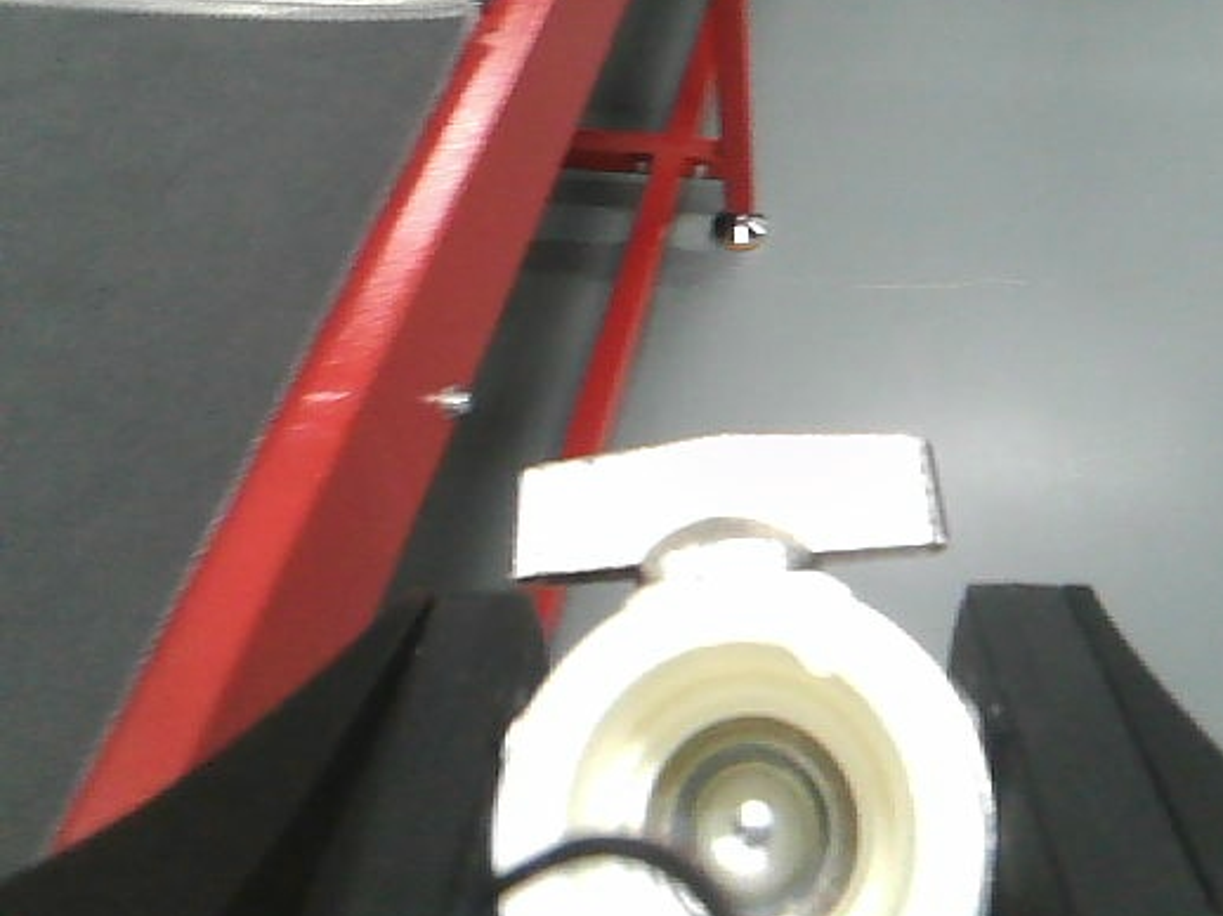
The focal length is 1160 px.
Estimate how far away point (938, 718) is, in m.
0.108
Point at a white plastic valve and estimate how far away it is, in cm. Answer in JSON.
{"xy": [735, 692], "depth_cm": 12.2}
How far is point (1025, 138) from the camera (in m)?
1.751
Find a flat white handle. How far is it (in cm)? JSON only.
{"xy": [730, 501], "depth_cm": 20.4}
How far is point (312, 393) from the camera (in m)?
0.504
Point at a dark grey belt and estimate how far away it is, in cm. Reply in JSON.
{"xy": [213, 173], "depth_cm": 55.3}
